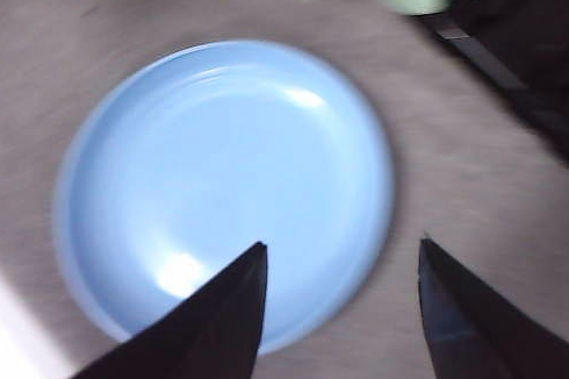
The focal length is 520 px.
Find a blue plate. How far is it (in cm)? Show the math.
Location: (236, 143)
Opposite edges: (59, 178), (390, 209)
Size in pixels = √((390 − 59)² + (209 − 178)²) = 332 px
True size ≈ 21.0 cm
Distance from the camera = focal length × true size ÷ size in pixels = 520 × 21.0 ÷ 332 = 32.9 cm
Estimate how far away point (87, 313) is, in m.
0.33
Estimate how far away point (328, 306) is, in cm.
30.8
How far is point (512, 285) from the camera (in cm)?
33.4
